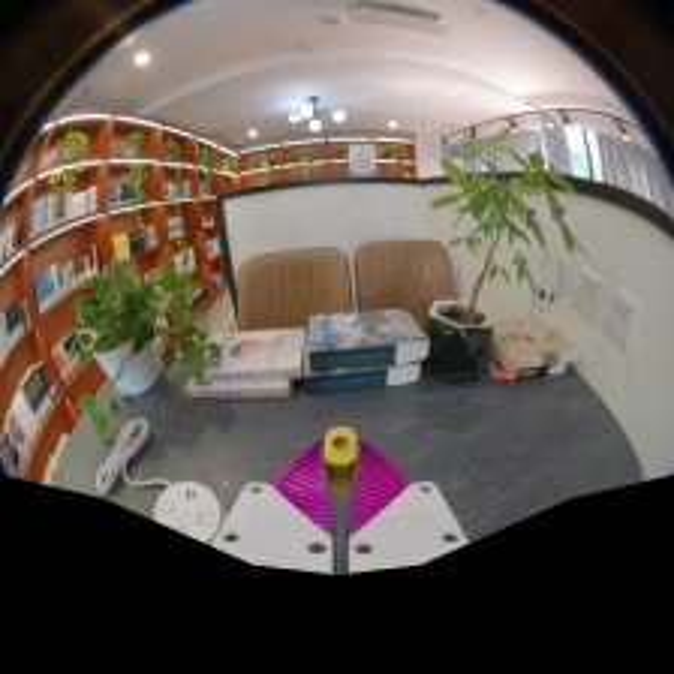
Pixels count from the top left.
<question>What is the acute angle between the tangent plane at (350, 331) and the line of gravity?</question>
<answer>about 88 degrees</answer>
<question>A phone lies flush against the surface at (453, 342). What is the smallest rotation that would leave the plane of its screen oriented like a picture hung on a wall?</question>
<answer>about 3 degrees</answer>
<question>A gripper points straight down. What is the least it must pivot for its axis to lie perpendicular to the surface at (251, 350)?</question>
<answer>about 1 degree</answer>
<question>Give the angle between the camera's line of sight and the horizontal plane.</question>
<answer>about 28 degrees</answer>
